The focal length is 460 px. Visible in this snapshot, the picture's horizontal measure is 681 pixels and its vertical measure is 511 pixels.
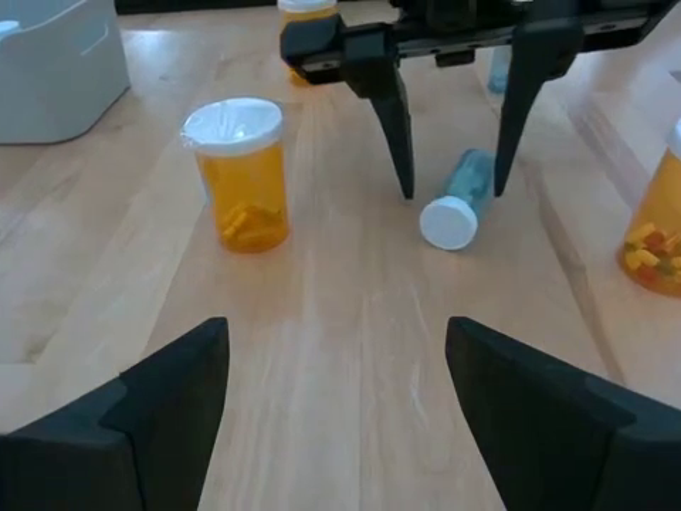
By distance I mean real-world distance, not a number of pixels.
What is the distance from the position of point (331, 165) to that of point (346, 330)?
13.2 cm

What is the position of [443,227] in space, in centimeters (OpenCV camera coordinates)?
(5.0, -1.4, 23.1)

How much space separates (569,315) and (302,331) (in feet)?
0.373

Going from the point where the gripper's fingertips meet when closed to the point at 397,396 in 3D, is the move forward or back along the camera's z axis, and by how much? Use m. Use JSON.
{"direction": "forward", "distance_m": 0.066}

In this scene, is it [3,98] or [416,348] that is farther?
[3,98]

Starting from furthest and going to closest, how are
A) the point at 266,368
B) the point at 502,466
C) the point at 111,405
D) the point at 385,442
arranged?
the point at 266,368
the point at 385,442
the point at 502,466
the point at 111,405

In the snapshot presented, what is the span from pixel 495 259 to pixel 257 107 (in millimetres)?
135

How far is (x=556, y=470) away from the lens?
0.072 meters

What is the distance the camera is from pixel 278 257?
0.233m

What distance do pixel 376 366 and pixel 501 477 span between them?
0.327 ft

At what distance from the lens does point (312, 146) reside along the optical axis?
12.32 inches

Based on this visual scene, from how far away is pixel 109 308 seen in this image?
0.209m

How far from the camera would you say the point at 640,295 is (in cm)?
21.1

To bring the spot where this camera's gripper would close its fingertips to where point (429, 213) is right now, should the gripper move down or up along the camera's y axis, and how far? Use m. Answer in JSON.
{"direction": "up", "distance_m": 0.041}

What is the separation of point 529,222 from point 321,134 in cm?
15.2

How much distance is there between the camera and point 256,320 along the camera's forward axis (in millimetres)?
203

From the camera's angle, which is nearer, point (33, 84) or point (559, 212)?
point (559, 212)

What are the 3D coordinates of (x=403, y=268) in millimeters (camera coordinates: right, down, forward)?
(30, 6, 225)

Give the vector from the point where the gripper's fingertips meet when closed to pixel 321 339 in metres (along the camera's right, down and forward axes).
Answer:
(-0.009, 0.016, 0.085)

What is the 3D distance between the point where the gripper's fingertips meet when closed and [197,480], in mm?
44

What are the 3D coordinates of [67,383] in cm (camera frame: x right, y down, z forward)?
(-11.3, 5.3, 17.9)

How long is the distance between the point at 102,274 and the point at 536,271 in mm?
214

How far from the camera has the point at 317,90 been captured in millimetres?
381

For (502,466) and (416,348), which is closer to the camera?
(502,466)

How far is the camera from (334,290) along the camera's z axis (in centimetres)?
21.7

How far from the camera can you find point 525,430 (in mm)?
79

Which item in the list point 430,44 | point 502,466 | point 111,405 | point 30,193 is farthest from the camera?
point 30,193
